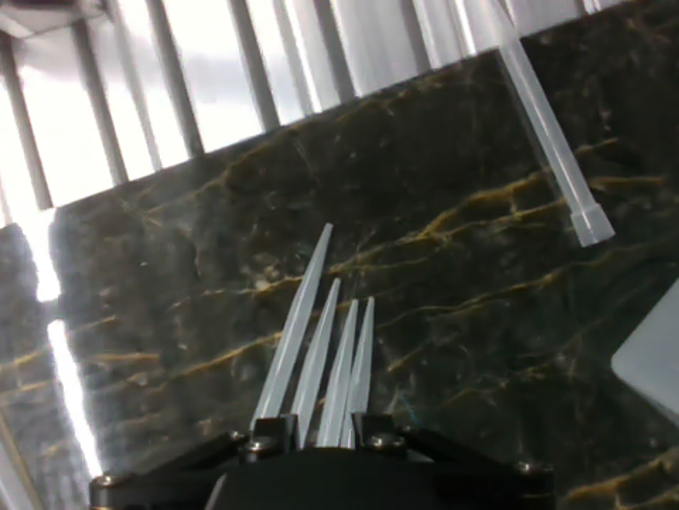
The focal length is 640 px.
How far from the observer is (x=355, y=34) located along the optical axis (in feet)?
1.02

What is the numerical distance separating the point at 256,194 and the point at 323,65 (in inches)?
2.78

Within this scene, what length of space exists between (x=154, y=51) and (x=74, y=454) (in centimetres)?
20.2

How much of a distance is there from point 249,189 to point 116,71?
0.09 m

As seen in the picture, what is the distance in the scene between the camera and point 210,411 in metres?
0.31

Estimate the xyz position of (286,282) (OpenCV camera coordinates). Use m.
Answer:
(-0.026, 0.013, 0.312)

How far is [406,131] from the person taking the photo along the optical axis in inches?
12.16

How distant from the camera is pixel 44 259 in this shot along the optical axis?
31.7 centimetres

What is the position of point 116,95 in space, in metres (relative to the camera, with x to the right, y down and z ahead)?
(-0.110, -0.079, 0.316)

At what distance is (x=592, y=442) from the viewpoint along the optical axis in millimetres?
306

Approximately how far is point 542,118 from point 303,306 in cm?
14.6

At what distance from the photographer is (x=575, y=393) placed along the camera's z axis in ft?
1.00

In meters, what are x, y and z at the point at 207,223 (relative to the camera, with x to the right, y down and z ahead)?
(-0.065, -0.016, 0.313)

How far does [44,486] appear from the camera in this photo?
0.32 metres

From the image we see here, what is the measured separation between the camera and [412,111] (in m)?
0.31

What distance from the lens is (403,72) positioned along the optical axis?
0.31 m

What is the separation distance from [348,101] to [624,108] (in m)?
0.13

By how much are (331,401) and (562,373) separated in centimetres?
11.1
